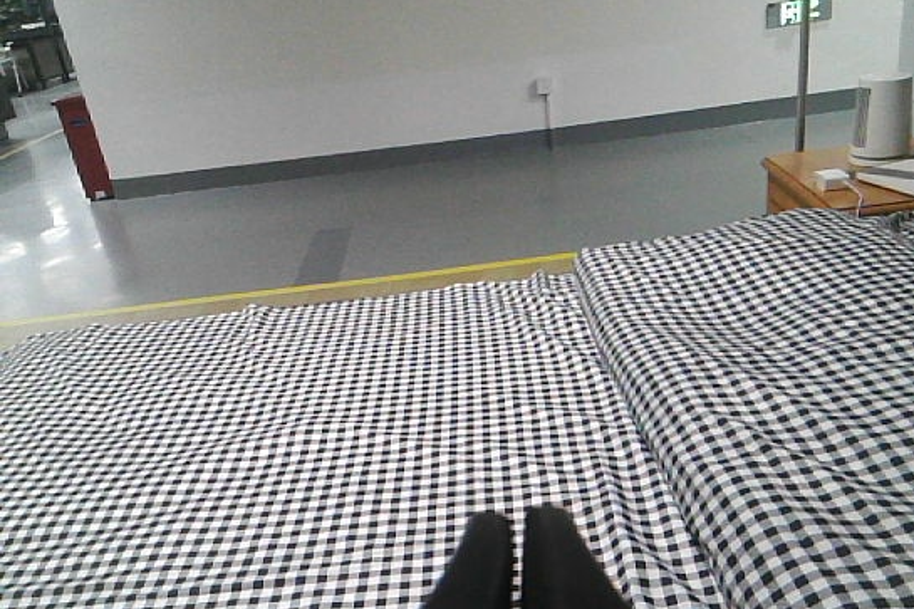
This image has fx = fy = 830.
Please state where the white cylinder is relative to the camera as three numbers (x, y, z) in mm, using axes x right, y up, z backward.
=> (797, 579, -1827)
